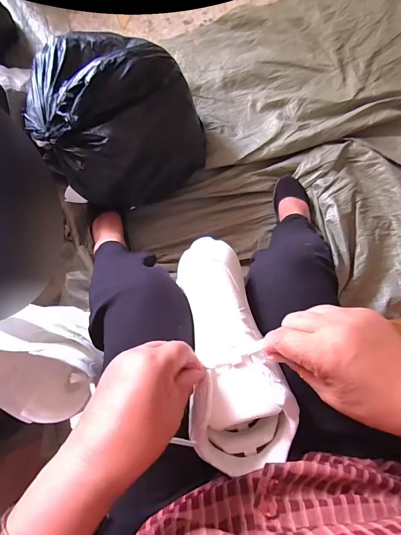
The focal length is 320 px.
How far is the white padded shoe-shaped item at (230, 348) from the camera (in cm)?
34.8
